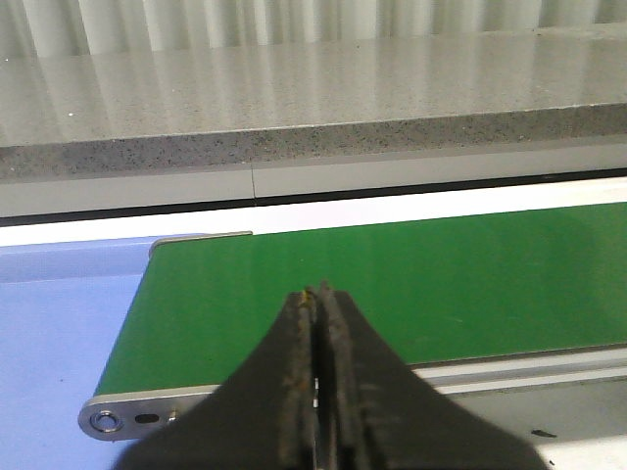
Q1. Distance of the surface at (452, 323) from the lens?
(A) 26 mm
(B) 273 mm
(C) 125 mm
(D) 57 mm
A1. (B)

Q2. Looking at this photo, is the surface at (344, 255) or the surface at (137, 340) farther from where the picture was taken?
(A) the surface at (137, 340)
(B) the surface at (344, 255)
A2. (B)

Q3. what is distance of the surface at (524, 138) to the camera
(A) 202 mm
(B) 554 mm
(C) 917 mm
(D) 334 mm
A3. (B)

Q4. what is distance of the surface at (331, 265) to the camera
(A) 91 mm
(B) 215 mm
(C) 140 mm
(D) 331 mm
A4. (D)

